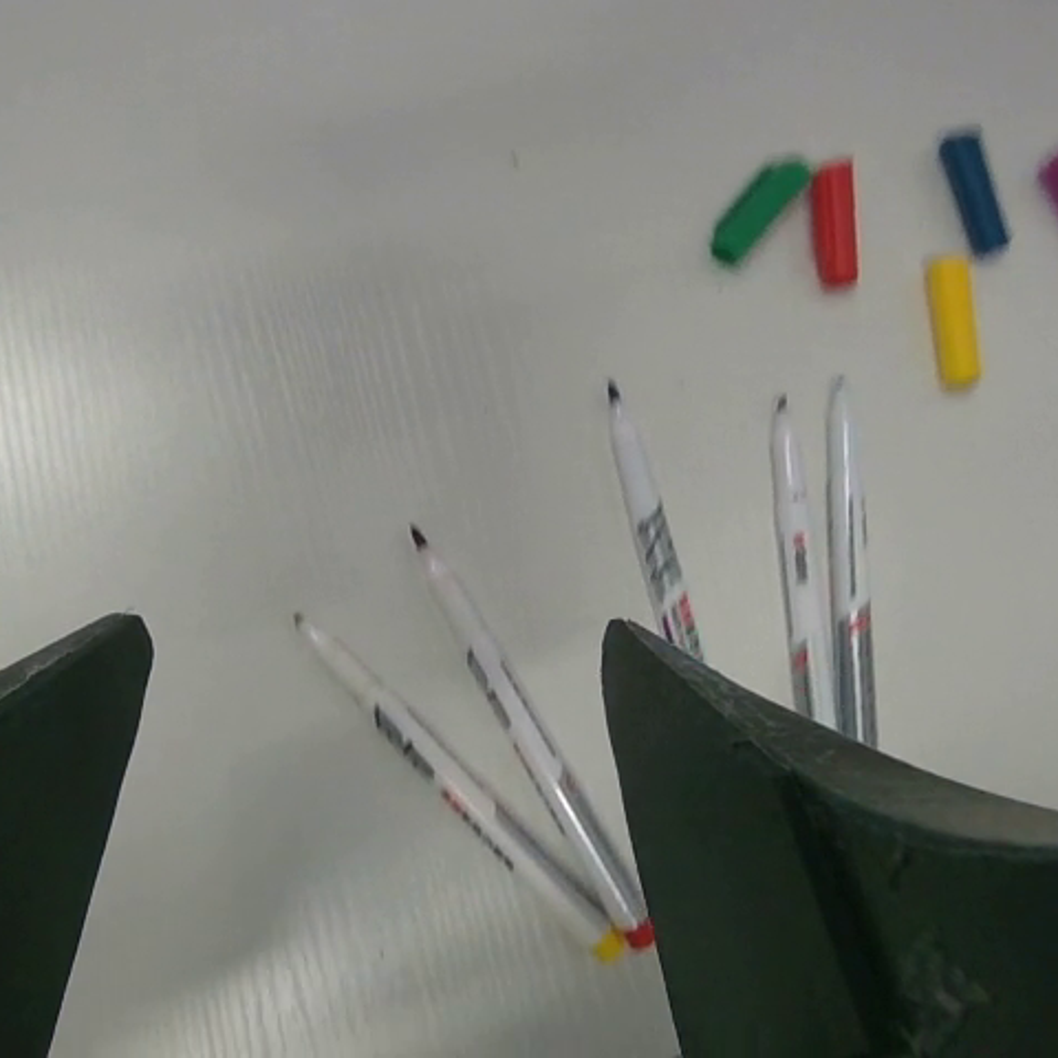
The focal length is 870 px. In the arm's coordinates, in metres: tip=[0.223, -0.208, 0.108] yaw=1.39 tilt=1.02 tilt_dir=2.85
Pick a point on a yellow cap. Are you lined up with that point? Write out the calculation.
Yellow cap: at (948, 274)
Where the gripper would land if lowered straight down: (352, 649)
Error right in the picture ~ 0.194 m
Error up in the picture ~ 0.124 m
Picture right, in the arm's axes = (cos(yaw), sin(yaw)) = (cos(1.39), sin(1.39)) = (0.180, 0.984)
Picture up, in the arm's axes = (-sin(yaw), cos(yaw)) = (-0.984, 0.180)
Move = error right * picture right + error up * picture up = 0.194 * (0.180, 0.984) + 0.124 * (-0.984, 0.180) = (-0.087, 0.213) m
Target = tip + move = (0.223, -0.208) + (-0.087, 0.213) = (0.136, 0.005) m
Length of the move = sqrt((-0.087)**2 + 0.213**2) = 0.230 m
Lined up (within 0.02 m)? 0.230 >= 0.02, so no
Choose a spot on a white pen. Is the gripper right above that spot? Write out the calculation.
White pen: at (547, 770)
Where the gripper would land if lowered straight down: (352, 649)
Error right in the picture ~ 0.055 m
Error up in the picture ~ -0.034 m
Picture right, in the arm's axes = (cos(yaw), sin(yaw)) = (cos(1.39), sin(1.39)) = (0.180, 0.984)
Picture up, in the arm's axes = (-sin(yaw), cos(yaw)) = (-0.984, 0.180)
Move = error right * picture right + error up * picture up = 0.055 * (0.180, 0.984) + (-0.034) * (-0.984, 0.180) = (0.043, 0.048) m
Target = tip + move = (0.223, -0.208) + (0.043, 0.048) = (0.266, -0.160) m
Length of the move = sqrt(0.043**2 + 0.048**2) = 0.064 m
Lined up (within 0.02 m)? 0.064 >= 0.02, so no
